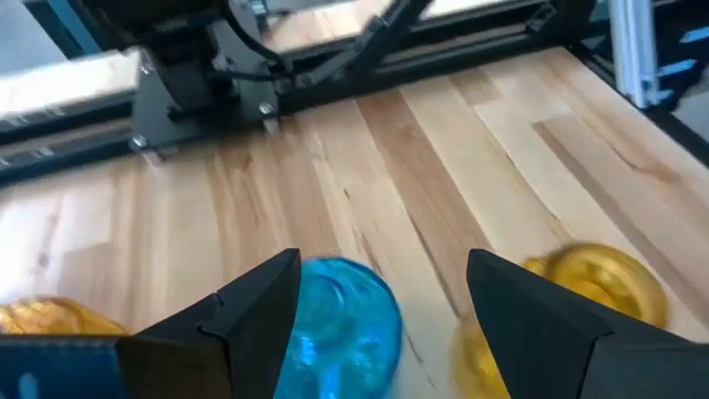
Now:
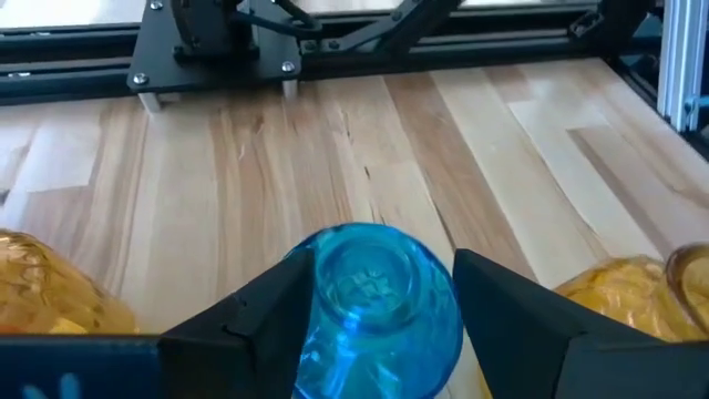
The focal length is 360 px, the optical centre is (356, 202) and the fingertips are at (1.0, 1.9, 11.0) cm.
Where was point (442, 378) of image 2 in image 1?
[385, 380]
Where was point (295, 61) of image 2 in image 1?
[271, 101]
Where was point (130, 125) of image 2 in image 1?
[138, 181]
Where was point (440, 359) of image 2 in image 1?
[379, 365]
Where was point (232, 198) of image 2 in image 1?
[230, 236]
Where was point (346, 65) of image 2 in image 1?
[319, 96]
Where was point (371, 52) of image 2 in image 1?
[340, 80]
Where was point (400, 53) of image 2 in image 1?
[367, 76]
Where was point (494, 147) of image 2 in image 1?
[462, 152]
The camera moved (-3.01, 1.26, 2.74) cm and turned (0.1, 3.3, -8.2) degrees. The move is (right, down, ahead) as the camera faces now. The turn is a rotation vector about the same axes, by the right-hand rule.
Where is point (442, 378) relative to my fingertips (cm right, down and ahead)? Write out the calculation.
Same point in image 1: (385, 380)
Lens distortion: small
With the camera's turn undone = (385, 380) rotated by (-0.1, -3.3, 8.2) degrees = (339, 381)
Parallax in x = 339 − 442 = -103 px
Pixels from centre = 339 − 356 = -17 px
Depth = (focal length × move right − pixels from centre × move ahead) / parallax = (360 × (-3.01) − (-17) × 2.74) / (-103) = (-1083.6 − (-46.58)) / (-103) = -1037.02 / (-103) = 10.1 cm
Right of the camera = (x − centre x) × depth / focal length = (442 − 356) × 10.1 / 360 = 2.4 cm
Down from the camera = (y − centre y) × depth / focal length = (378 − 202) × 10.1 / 360 = 4.9 cm
Offset = (right, down, depth) − fingertips = (2.4, 4.9, 10.1) − (1.0, 1.9, 11.0) = (1.4, 3.0, -0.9) cm
Would the fingertips close on that exact spot? no
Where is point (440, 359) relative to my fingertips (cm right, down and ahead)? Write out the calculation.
Same point in image 1: (379, 365)
Lens distortion: small
With the camera's turn undone = (379, 365) rotated by (-0.1, -3.3, 8.2) degrees = (335, 366)
Parallax in x = 335 − 440 = -105 px
Pixels from centre = 335 − 356 = -21 px
Depth = (focal length × move right − pixels from centre × move ahead) / parallax = (360 × (-3.01) − (-21) × 2.74) / (-105) = (-1083.6 − (-57.54)) / (-105) = -1026.06 / (-105) = 9.8 cm
Right of the camera = (x − centre x) × depth / focal length = (440 − 356) × 9.8 / 360 = 2.3 cm
Down from the camera = (y − centre y) × depth / focal length = (359 − 202) × 9.8 / 360 = 4.3 cm
Offset = (right, down, depth) − fingertips = (2.3, 4.3, 9.8) − (1.0, 1.9, 11.0) = (1.3, 2.4, -1.2) cm
Would the fingertips close on that exact spot? no
